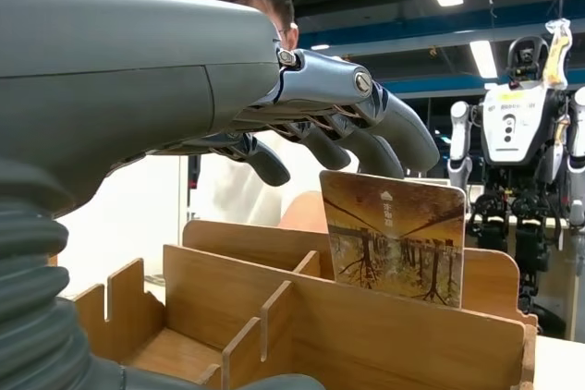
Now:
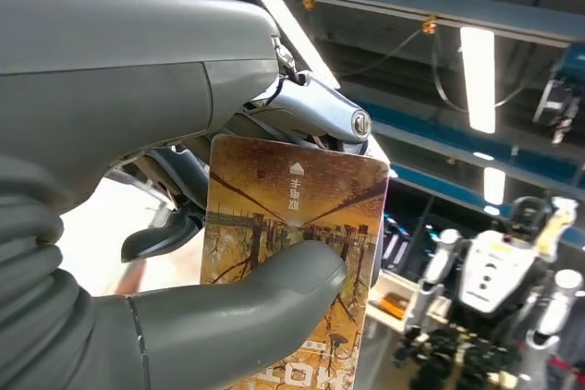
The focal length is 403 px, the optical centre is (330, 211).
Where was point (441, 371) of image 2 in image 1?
[498, 232]
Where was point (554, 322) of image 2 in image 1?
out of view
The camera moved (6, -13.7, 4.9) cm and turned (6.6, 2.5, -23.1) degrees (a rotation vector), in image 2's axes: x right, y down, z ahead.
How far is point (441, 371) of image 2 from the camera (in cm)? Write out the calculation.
Match in image 1: (498, 232)
Lens distortion: small
Corrected for the turn = (498, 232) rotated by (-6.6, -2.5, 23.1) degrees = (451, 339)
Parallax in y = 339 - 371 = -32 px
Pixels from centre = 339 - 211 = 128 px
Depth = (focal length * move down - pixels from centre * move ahead) / parallax = (403 * (-13.7) - 128 * 4.9) / (-32) = (-5521.1 - 627.2) / (-32) = -6148.3 / (-32) = 192.1 cm
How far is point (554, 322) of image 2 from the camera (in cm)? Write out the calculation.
Match in image 1: out of view, so can't triangulate
Estimated depth ≈ 169.3 cm
